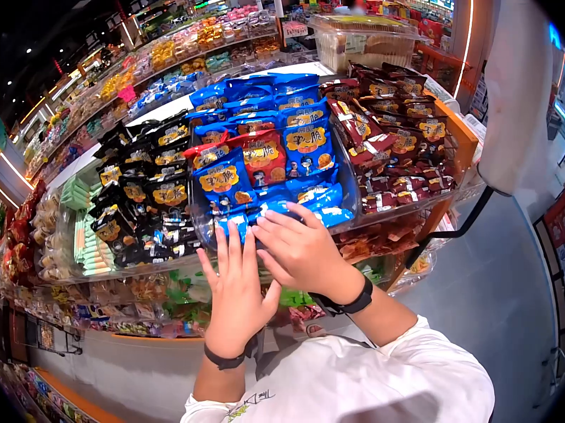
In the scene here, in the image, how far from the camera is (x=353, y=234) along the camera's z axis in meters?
0.529

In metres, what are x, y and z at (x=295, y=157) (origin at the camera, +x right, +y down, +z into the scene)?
(0.021, -0.087, 0.337)

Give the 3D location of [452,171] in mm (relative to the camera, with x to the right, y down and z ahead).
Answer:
(353, -85, 342)

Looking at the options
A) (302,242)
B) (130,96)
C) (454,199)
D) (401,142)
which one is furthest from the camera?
(130,96)

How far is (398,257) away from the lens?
30.21 inches

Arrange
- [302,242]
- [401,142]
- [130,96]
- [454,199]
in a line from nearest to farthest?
[302,242]
[401,142]
[454,199]
[130,96]

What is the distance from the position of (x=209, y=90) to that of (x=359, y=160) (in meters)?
0.299

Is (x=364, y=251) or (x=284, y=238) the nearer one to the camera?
(x=284, y=238)

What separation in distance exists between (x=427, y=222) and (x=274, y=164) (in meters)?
0.463

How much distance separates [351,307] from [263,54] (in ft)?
7.324

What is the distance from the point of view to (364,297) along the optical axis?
289 mm

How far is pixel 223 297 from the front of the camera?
0.936 ft

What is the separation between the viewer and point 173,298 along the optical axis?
1.899ft

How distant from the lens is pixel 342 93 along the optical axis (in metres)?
0.338

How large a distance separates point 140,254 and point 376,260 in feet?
2.623

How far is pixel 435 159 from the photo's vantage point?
35.5 cm

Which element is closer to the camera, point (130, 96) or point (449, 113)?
point (449, 113)

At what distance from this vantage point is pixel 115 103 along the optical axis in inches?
71.40

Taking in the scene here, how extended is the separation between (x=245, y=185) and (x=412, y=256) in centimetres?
57.6

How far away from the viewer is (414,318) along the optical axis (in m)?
0.311

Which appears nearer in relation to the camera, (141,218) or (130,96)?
(141,218)

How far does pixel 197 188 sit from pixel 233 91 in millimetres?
187

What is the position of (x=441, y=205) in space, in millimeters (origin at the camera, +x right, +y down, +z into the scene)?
(395, -18, 431)
